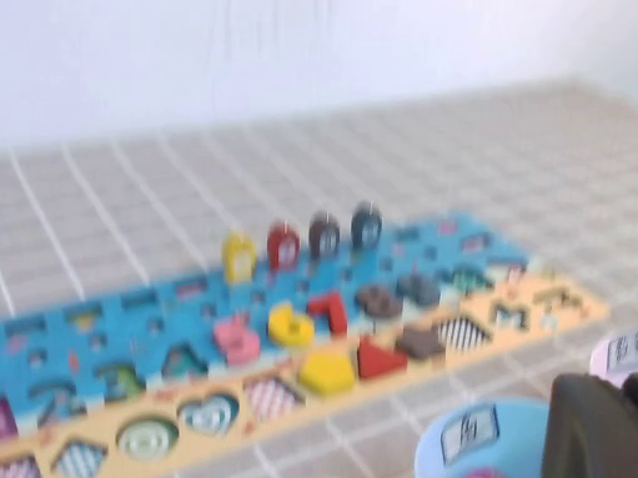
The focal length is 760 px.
### What's the depth to the spot at (44, 469)?
15.7 in

### Work out how far the spot at (254, 144) is from the spot at (478, 323).
14.1 in

### Estimate, in the real 3D scene, the distance from the spot at (304, 262) to the spot at (311, 376).
5.7 in

### The spot at (613, 464) from the spot at (44, 469), distance?
14.7 in

### Please tell me the depth of the spot at (311, 376) as seen from the camera.
18.3 in

### How far does the spot at (478, 323) lie from the point of view of this shot?
21.3 in

### Find the depth of the spot at (425, 390).
18.8 in

